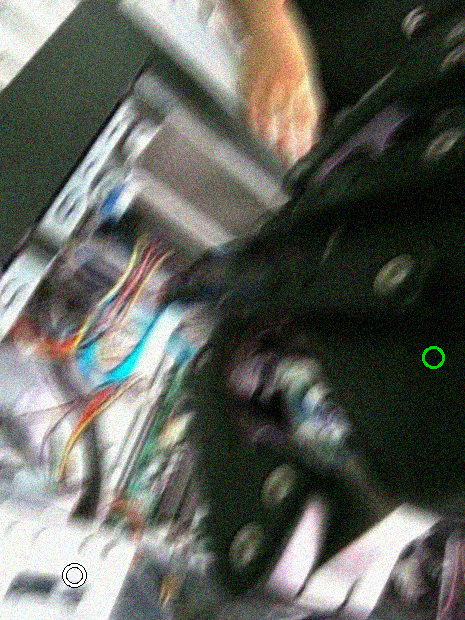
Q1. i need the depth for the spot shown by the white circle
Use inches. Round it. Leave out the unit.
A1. 6

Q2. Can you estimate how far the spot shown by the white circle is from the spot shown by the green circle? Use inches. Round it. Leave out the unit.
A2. 6

